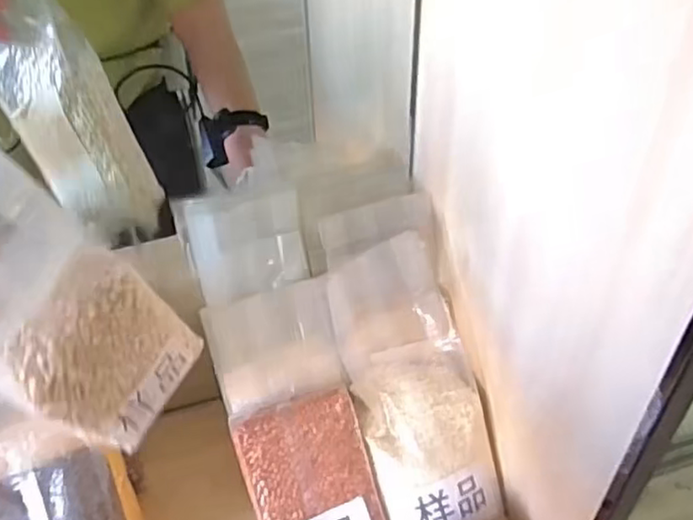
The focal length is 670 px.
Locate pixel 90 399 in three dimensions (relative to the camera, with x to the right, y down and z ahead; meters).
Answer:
(-0.144, 0.078, 0.359)

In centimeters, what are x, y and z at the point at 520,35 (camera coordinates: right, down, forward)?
(8.9, -11.6, 37.0)

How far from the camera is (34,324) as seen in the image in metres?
0.331

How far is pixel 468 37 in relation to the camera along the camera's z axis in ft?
1.386

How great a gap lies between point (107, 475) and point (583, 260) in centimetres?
34.4

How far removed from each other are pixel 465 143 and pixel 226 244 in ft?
0.652

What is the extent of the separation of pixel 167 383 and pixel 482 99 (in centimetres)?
26.3

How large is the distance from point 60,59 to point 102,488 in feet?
1.111

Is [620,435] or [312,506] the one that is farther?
[312,506]

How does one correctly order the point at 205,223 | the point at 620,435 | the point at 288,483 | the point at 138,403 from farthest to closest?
the point at 205,223
the point at 288,483
the point at 138,403
the point at 620,435

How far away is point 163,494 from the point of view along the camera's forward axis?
22.14 inches

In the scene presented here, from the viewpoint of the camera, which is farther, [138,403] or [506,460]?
[506,460]

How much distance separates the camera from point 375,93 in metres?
0.605

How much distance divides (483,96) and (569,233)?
0.354 feet

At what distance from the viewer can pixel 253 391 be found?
1.657 feet

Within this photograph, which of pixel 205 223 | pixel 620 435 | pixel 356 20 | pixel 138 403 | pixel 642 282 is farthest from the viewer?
pixel 356 20

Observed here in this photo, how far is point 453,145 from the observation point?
0.476 meters

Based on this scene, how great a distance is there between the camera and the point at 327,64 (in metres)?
0.719

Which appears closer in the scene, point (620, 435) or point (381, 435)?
point (620, 435)

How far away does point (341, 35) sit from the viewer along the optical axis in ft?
2.128

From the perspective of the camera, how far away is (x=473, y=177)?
45.7 centimetres

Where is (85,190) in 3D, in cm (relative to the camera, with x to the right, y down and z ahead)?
(-22.9, -6.1, 57.1)

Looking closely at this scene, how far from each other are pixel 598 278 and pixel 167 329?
0.783 ft
